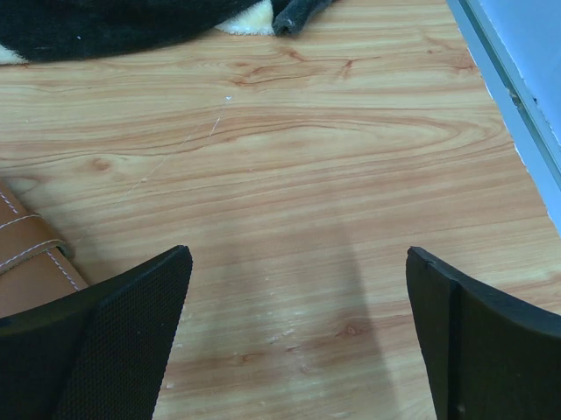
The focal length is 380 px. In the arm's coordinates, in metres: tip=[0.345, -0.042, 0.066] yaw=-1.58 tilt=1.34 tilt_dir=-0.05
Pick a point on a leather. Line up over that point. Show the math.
Leather: pixel (25, 276)
Spot straight below the gripper: (285, 289)
Offset right in the picture ≈ -0.110 m
Offset up in the picture ≈ -0.005 m, ignoring height (the point only appears above the landing spot because of the viewpoint)
Picture right, in the arm's axes = (cos(yaw), sin(yaw)) = (cos(-1.58), sin(-1.58)) = (-0.009, -1.000)
Picture up, in the arm's axes = (-sin(yaw), cos(yaw)) = (1.000, -0.009)
Move = offset right × picture right + offset up × picture up = -0.110 × (-0.009, -1.000) + (-0.005) × (1.000, -0.009) = (-0.004, 0.110) m
Target = tip + move = (0.345, -0.042) + (-0.004, 0.110) = (0.341, 0.068) m
Distance to move = √((-0.004)² + 0.110²) = 0.110 m
Lined up already (within 0.02 m)? 0.110 ≥ 0.02, so no
